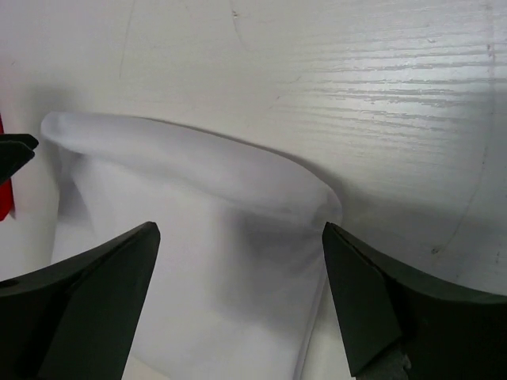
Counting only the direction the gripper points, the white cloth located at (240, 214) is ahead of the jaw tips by 4.0 centimetres.
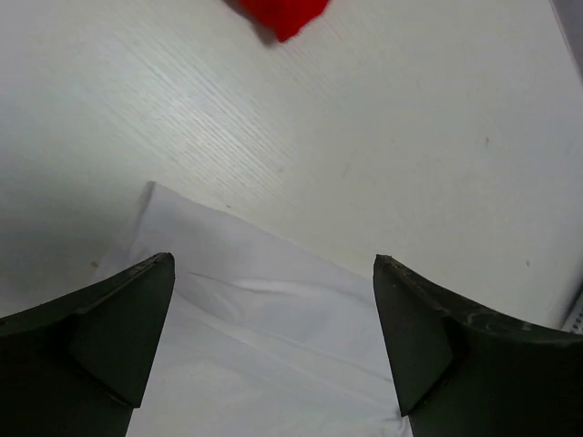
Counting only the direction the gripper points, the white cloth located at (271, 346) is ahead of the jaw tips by 3.5 centimetres.
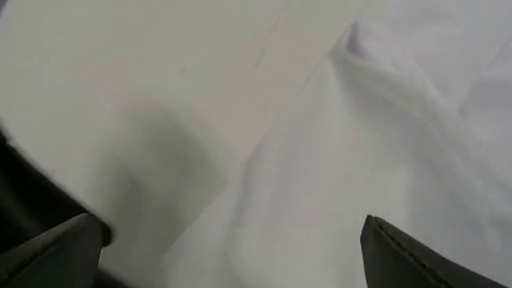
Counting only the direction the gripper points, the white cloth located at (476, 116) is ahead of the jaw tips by 7.1 centimetres.
